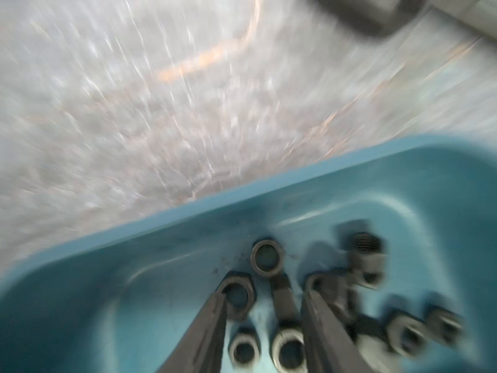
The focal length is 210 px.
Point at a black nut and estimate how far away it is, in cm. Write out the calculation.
Location: (443, 323)
Opposite edges: (435, 341), (452, 312)
Span in the image = sqrt((452 - 435)^2 + (341 - 312)^2) = 34 px
Physical span ≈ 1.9 cm
Distance from the camera = focal length * physical span / span in the image = 210 * 1.9 / 34 = 11.7 cm
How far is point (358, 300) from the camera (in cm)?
13.0
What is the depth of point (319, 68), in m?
0.168
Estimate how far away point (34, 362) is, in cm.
9.9
